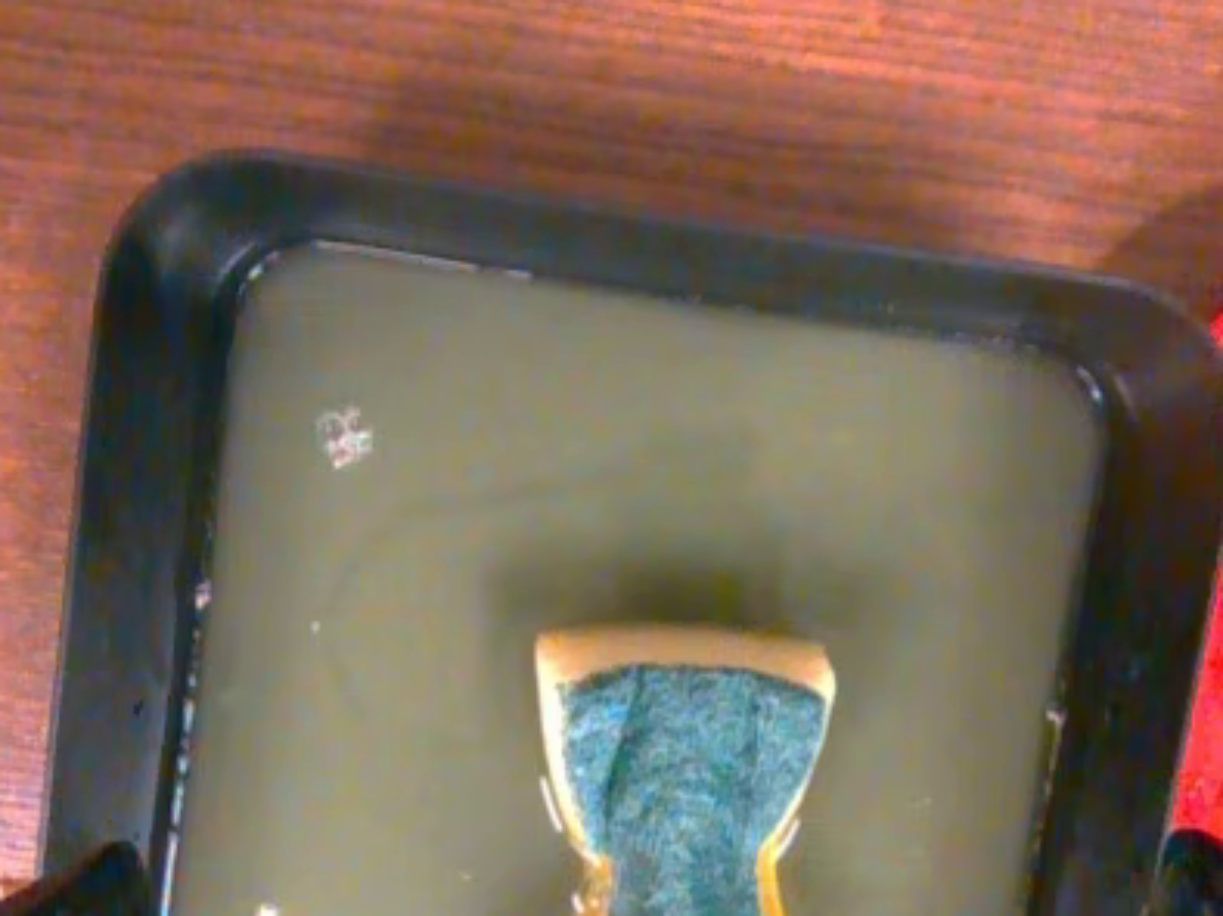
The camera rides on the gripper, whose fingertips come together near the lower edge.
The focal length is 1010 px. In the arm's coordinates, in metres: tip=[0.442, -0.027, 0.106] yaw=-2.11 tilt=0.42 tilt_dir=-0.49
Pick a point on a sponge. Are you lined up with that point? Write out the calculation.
Sponge: at (681, 706)
Spot straight below the gripper: (666, 714)
Error right in the picture: about 0.003 m
Error up in the picture: about 0.002 m
Picture right, in the arm's axes = (cos(yaw), sin(yaw)) = (cos(-2.11), sin(-2.11)) = (-0.513, -0.858)
Picture up, in the arm's axes = (-sin(yaw), cos(yaw)) = (0.858, -0.513)
Move = error right * picture right + error up * picture up = 0.003 * (-0.513, -0.858) + 0.002 * (0.858, -0.513) = (0.000, -0.004) m
New position = tip + move = (0.442, -0.027) + (0.000, -0.004) = (0.442, -0.031) m
Length of the move = sqrt(0.000^2 + (-0.004)^2) = 0.004 m
Lined up (within 0.02 m)? 0.004 < 0.02, so yes
